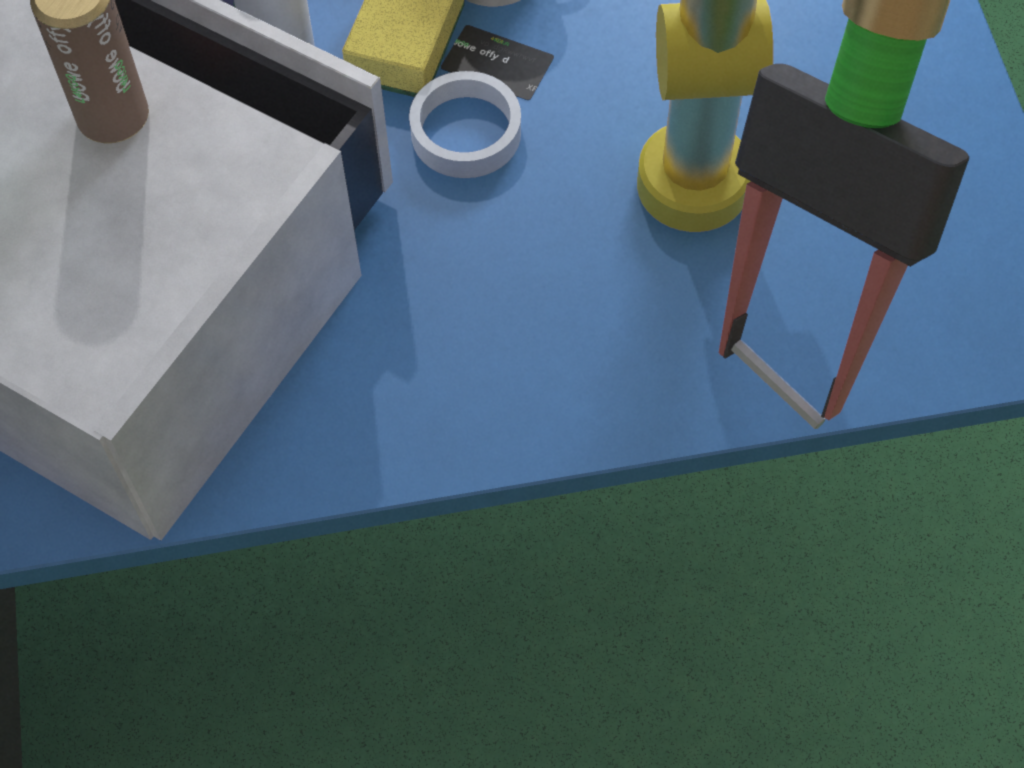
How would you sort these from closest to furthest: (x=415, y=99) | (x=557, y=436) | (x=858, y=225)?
(x=858, y=225), (x=557, y=436), (x=415, y=99)

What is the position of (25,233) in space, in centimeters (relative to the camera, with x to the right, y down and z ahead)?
(-34.1, -10.5, 116.6)

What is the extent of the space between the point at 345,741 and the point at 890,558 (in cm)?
76.4

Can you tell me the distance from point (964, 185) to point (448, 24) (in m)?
0.458

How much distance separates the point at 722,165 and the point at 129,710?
3.991 ft

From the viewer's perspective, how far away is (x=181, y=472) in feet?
3.976

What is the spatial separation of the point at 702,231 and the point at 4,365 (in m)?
0.563

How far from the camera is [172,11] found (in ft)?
4.309

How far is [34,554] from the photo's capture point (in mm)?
1232

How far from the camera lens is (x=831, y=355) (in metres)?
1.306

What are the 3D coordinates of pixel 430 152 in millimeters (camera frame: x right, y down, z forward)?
(-67, -191, 1373)

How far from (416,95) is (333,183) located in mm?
218

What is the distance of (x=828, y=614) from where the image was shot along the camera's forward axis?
7.227ft

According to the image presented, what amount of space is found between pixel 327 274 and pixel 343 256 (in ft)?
0.072

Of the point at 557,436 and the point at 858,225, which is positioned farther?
the point at 557,436

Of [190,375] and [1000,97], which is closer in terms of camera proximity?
[190,375]

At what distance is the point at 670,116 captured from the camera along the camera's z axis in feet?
4.225

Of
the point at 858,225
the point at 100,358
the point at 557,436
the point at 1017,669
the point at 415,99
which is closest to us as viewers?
the point at 858,225

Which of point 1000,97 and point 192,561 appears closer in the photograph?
point 1000,97

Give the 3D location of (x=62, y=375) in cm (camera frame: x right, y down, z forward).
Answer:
(-30.1, -0.6, 111.2)

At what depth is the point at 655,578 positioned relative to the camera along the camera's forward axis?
87.75 inches

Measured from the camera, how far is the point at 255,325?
3.957 feet

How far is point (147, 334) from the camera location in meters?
1.126
